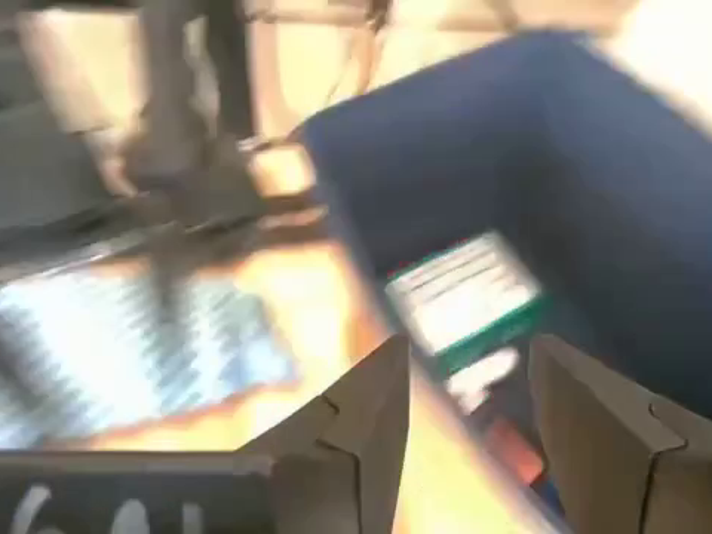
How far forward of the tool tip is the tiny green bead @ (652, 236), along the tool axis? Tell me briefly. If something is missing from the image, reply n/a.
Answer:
n/a
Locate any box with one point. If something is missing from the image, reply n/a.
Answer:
(467, 304)
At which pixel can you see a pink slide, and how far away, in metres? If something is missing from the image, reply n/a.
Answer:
n/a
